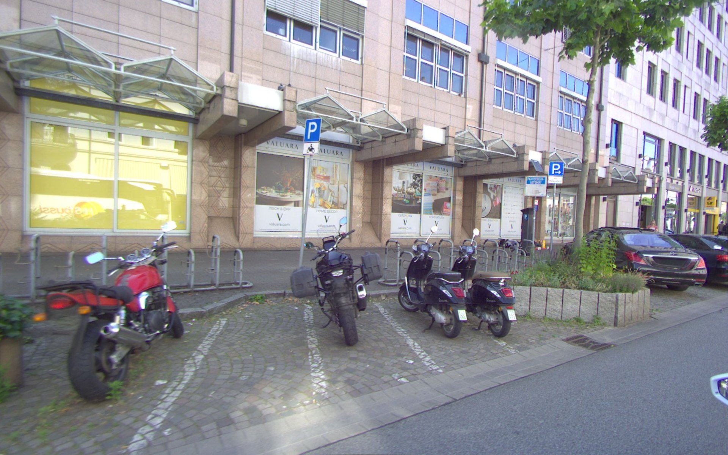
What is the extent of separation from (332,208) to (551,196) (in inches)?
610

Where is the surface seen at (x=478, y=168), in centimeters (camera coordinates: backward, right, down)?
(-1560, 466, -248)

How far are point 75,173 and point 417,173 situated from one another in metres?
11.4

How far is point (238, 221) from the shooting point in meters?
11.4

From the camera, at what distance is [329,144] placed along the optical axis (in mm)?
13271

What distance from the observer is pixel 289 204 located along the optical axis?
1258 cm

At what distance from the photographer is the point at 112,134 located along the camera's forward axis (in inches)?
382

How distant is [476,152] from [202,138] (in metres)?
10.6

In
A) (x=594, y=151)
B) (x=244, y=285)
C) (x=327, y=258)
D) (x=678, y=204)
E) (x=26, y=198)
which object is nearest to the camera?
(x=327, y=258)

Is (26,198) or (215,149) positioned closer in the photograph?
(26,198)

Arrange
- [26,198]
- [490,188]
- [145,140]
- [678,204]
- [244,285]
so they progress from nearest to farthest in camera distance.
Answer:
[244,285]
[26,198]
[145,140]
[490,188]
[678,204]

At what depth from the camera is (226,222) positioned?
38.6 feet

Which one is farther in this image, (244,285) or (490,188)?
(490,188)

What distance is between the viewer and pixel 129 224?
10531 mm

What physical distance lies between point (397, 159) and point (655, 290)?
8455 mm

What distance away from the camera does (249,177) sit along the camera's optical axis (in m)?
11.5

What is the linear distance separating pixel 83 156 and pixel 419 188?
37.4ft

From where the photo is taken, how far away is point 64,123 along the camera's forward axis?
921 cm

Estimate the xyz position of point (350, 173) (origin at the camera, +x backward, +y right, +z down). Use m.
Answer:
(-13.65, -0.61, -1.99)

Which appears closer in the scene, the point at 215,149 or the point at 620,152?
the point at 215,149

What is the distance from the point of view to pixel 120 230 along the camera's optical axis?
9902 millimetres

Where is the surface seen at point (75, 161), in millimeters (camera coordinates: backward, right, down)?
(-9772, -7624, -1719)

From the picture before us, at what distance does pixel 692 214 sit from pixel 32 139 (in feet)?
155
